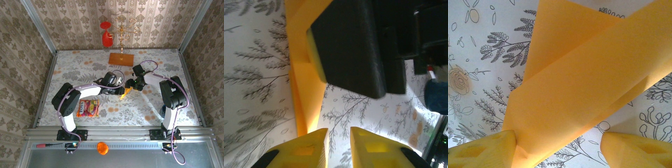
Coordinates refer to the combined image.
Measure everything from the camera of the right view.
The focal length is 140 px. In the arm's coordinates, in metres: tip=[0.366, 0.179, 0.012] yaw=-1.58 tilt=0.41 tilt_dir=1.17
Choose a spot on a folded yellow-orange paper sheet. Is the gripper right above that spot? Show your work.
Folded yellow-orange paper sheet: pixel (588, 77)
Where the gripper would land: (562, 136)
Offset right in the image ≈ 0.017 m
Offset up in the image ≈ 0.043 m
Image right, in the arm's axes = (cos(yaw), sin(yaw)) = (cos(-1.58), sin(-1.58)) = (-0.009, -1.000)
Image up, in the arm's axes = (-sin(yaw), cos(yaw)) = (1.000, -0.009)
Move = offset right * image right + offset up * image up = 0.017 * (-0.009, -1.000) + 0.043 * (1.000, -0.009) = (0.043, -0.017) m
Goal = tip + move = (0.366, 0.179) + (0.043, -0.017) = (0.409, 0.162) m
Distance to move = sqrt(0.043^2 + (-0.017)^2) = 0.046 m
Lined up (within 0.02 m)? 0.046 >= 0.02, so no
